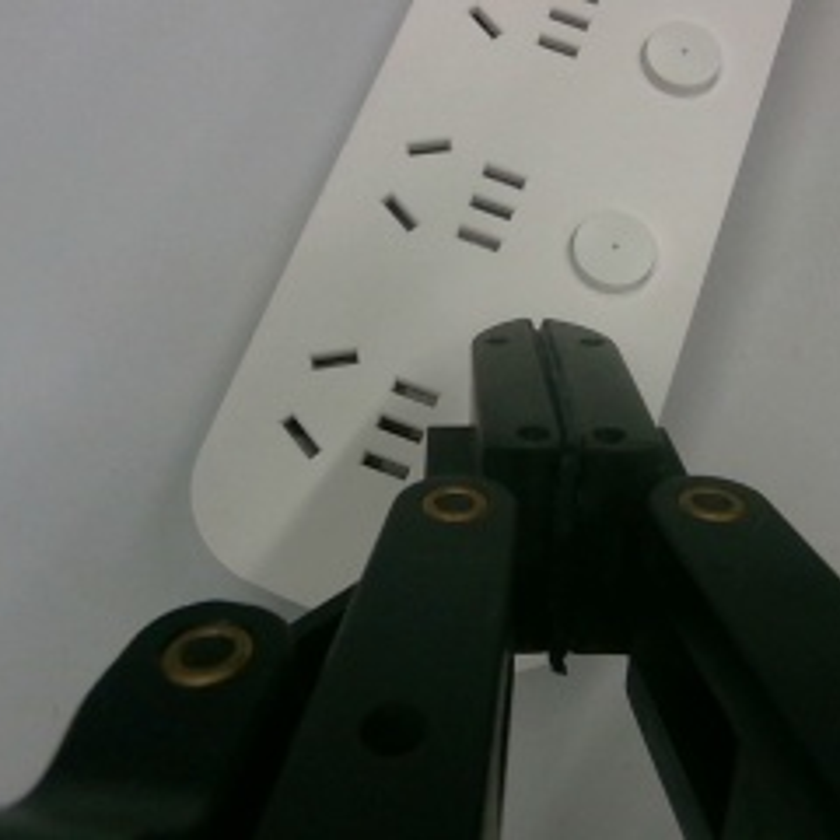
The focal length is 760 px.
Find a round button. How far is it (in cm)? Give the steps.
Position in the image: (680, 50)
Edge pixels: (645, 59), (719, 59)
Size in pixels = 719 - 645 = 74 px
Physical size: about 1.4 cm
Distance = focal length * physical size / size in pixels = 760 * 1.4 / 74 = 14.4 cm
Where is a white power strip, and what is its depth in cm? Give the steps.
Position in the image: (526, 194)
Edge pixels: (320, 196), (674, 364)
Size in pixels = sqrt((674 - 320)^2 + (364 - 196)^2) = 392 px
Physical size: about 6.8 cm
Distance = focal length * physical size / size in pixels = 760 * 6.8 / 392 = 13.2 cm
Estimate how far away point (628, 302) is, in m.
0.132
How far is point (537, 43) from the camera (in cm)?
14.2
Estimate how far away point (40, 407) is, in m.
0.151
